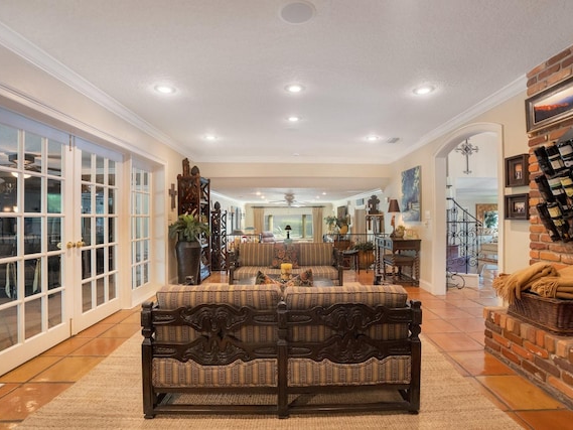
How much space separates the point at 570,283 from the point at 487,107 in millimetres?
2058

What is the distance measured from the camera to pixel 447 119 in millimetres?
3998

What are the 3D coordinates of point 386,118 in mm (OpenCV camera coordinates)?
(1250, -1206, 3964)

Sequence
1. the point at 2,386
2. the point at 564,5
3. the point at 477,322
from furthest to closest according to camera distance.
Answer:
the point at 477,322, the point at 2,386, the point at 564,5

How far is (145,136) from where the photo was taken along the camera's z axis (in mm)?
4333

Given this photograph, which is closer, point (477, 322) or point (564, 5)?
point (564, 5)

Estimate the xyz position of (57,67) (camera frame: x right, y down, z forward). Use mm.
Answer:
(-1816, -1171, 2637)

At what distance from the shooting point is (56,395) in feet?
7.15

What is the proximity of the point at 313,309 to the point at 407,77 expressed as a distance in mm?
2217

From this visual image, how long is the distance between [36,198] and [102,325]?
1.49m

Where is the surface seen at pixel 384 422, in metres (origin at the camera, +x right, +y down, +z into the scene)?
(0.55, 1.16, 1.78)

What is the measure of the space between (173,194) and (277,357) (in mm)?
4046

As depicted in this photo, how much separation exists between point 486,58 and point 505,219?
148 cm

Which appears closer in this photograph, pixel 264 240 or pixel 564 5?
pixel 564 5

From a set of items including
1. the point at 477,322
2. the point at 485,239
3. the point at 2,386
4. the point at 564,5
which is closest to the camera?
the point at 564,5

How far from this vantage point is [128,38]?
2.27m

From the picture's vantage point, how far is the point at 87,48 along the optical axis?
2413 millimetres

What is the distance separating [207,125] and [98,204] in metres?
1.67

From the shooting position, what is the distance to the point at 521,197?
2811 mm

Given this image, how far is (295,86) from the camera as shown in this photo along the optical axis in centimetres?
300

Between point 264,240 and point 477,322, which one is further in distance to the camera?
point 264,240

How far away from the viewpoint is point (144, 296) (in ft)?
15.2

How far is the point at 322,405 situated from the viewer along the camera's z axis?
1.89 meters
